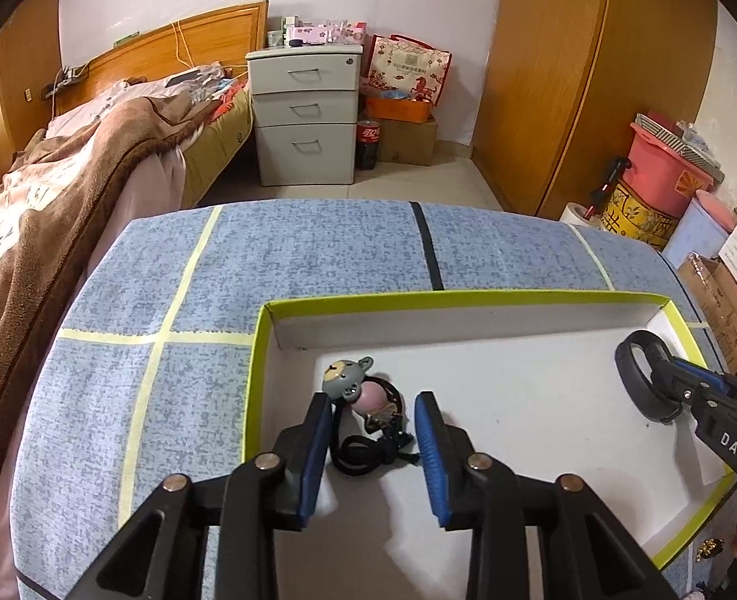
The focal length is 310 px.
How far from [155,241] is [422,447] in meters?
0.224

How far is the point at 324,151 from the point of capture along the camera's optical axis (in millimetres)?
1097

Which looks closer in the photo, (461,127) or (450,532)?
(450,532)

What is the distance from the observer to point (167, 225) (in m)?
0.207

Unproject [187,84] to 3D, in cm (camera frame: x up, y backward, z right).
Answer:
(85.6, -85.6, -70.0)

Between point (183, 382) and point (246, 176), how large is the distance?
1.315 m

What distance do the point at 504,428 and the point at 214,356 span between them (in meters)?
0.143

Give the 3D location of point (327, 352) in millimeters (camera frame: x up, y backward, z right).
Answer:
(-24, -144, -19)

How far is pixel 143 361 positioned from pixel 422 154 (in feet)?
4.795

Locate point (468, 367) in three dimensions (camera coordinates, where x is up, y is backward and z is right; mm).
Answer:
(-32, -145, 49)

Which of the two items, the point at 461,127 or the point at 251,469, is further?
the point at 461,127

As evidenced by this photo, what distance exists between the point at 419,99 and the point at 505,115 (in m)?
0.383

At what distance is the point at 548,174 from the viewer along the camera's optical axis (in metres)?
0.814

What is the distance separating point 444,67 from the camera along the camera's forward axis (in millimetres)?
1064

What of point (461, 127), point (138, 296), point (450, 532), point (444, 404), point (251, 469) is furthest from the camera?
point (461, 127)

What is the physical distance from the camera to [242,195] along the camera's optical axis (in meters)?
1.141

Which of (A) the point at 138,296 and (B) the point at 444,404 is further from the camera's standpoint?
(A) the point at 138,296

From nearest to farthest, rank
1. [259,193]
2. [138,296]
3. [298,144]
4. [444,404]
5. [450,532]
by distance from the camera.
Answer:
1. [450,532]
2. [444,404]
3. [138,296]
4. [298,144]
5. [259,193]

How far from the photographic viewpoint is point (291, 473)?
0.071 m

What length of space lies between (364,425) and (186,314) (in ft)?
0.378

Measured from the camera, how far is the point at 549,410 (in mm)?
131

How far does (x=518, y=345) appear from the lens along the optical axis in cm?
15.5

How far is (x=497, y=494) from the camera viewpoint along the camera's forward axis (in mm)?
59
